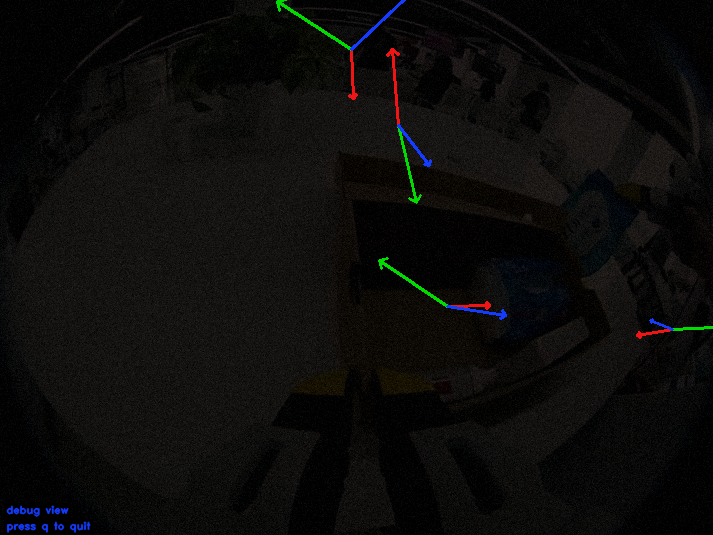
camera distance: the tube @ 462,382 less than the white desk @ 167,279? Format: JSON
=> {"estimate": true}
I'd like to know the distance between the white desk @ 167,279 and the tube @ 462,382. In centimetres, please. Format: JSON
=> {"estimate_cm": 31.0}
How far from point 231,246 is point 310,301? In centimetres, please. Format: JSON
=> {"estimate_cm": 11.6}
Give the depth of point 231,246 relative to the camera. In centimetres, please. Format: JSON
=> {"estimate_cm": 23.6}
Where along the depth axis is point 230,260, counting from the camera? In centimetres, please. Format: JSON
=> {"estimate_cm": 22.6}
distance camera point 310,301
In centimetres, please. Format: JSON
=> {"estimate_cm": 21.7}
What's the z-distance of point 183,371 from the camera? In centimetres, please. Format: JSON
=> {"estimate_cm": 14.6}
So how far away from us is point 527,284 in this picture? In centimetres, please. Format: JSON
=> {"estimate_cm": 20.3}
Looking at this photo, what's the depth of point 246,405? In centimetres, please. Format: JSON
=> {"estimate_cm": 14.7}
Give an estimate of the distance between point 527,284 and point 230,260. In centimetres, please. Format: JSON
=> {"estimate_cm": 31.8}
